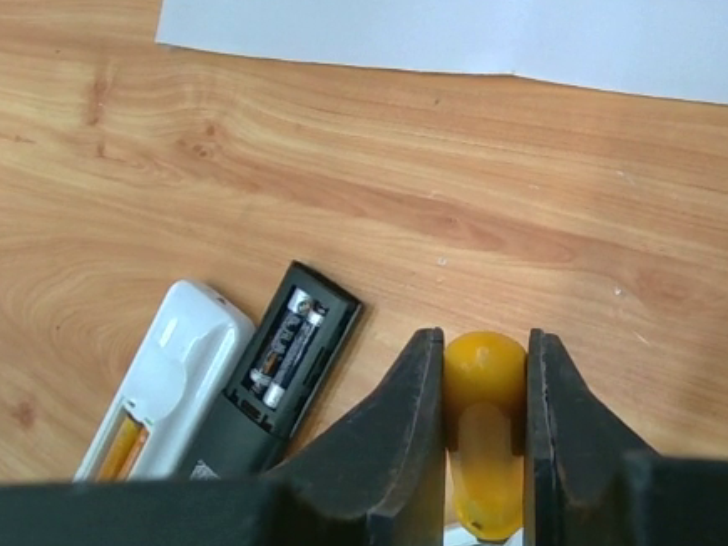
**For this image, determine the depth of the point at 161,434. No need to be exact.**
Roughly 312 mm.

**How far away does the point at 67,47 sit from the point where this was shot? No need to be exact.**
It's roughly 433 mm from the lens.

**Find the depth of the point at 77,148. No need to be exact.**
It's roughly 412 mm from the lens.

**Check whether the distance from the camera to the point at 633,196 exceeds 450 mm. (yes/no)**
No.

